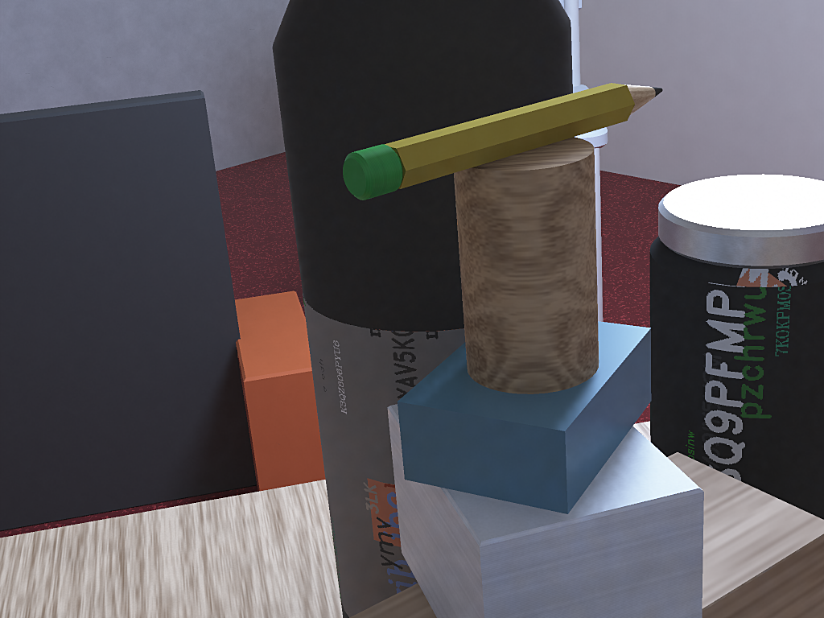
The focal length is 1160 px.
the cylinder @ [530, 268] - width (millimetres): 31
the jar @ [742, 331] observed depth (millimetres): 431
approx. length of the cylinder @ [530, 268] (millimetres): 55
